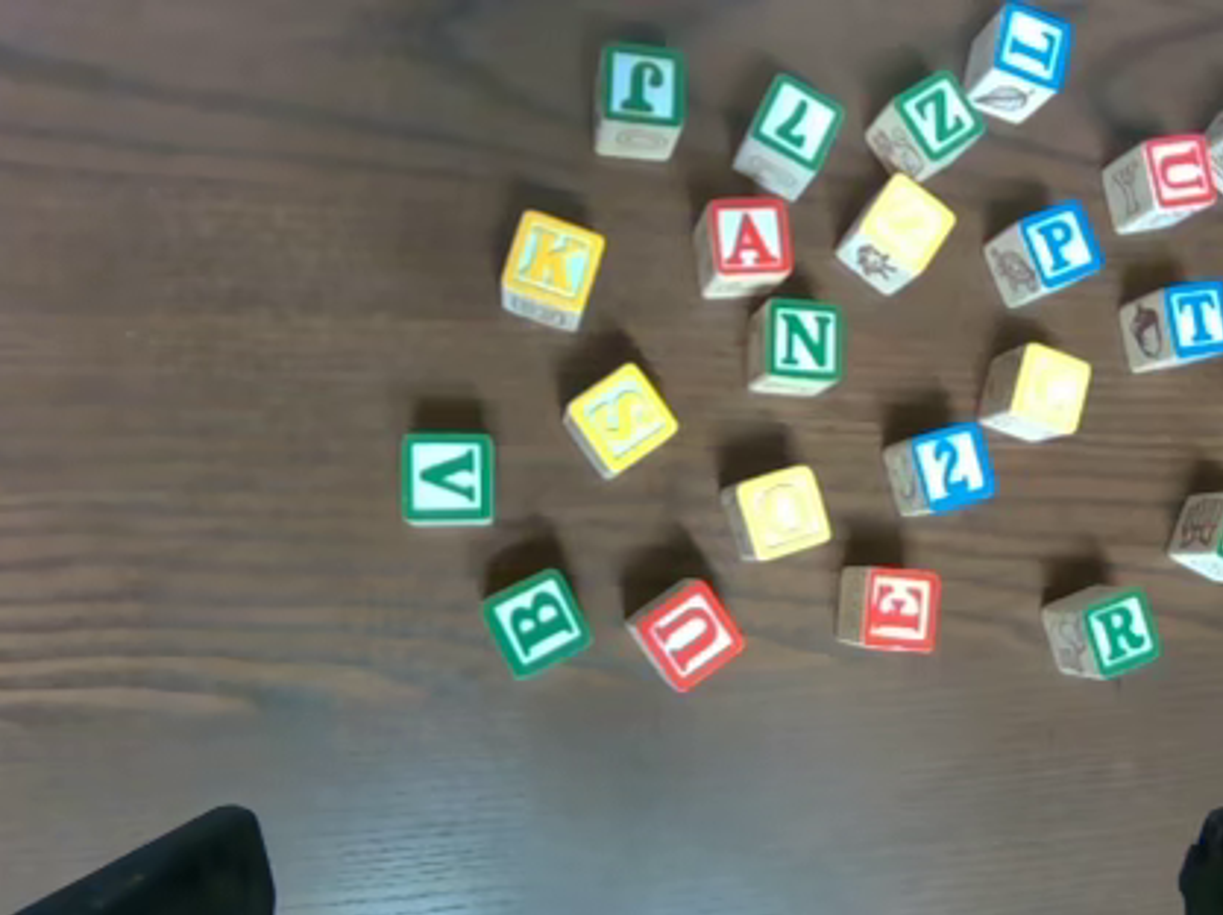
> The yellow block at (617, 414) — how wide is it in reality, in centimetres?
approx. 3.3 centimetres
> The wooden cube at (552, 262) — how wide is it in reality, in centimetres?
approx. 3.0 centimetres
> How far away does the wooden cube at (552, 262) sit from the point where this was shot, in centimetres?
approx. 33.8 centimetres
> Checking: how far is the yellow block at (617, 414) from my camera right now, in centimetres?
approx. 34.0 centimetres
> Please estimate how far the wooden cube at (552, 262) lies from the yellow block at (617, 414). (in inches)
approx. 2.3 inches
